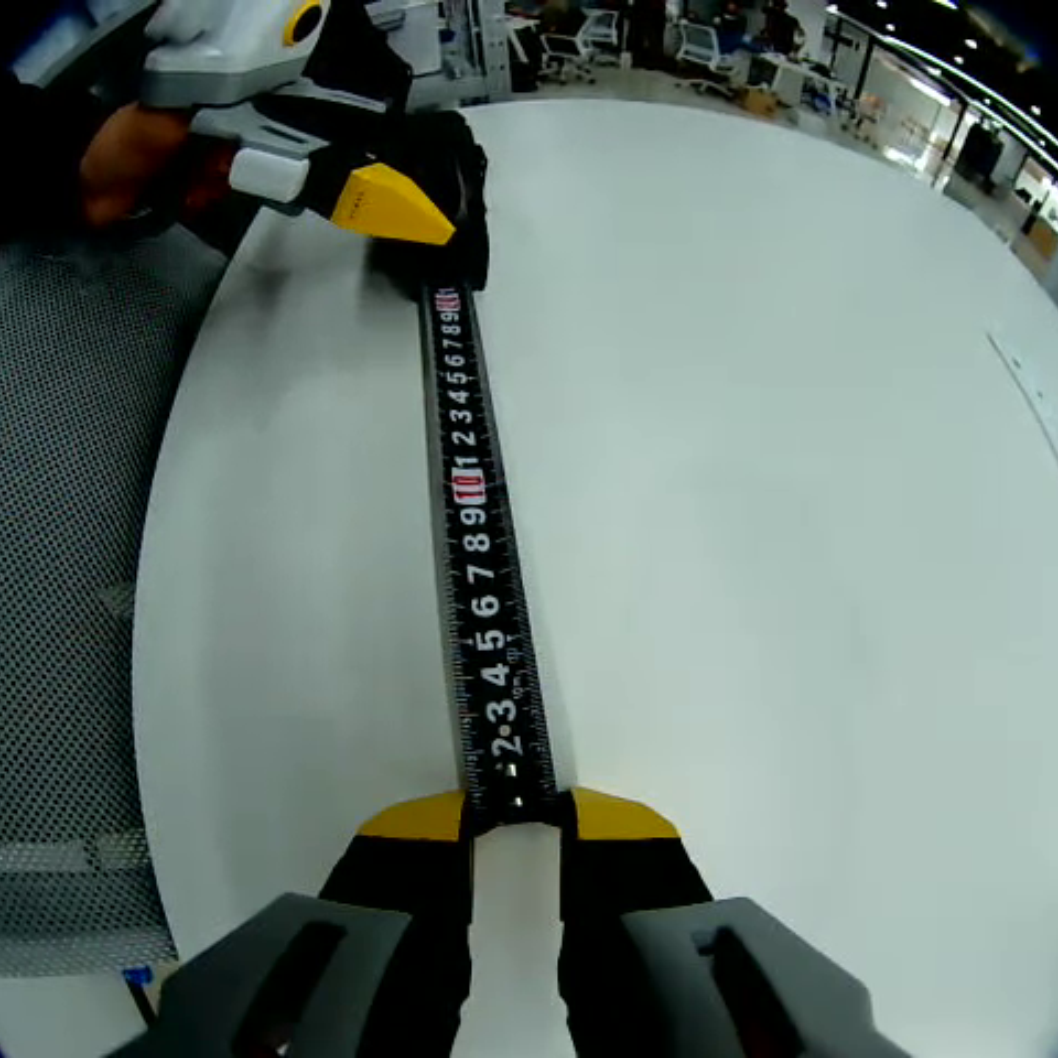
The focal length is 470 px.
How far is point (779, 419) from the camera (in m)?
0.163
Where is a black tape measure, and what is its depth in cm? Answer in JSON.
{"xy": [492, 666], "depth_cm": 11.7}
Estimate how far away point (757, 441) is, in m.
0.160
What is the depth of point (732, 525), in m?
0.150
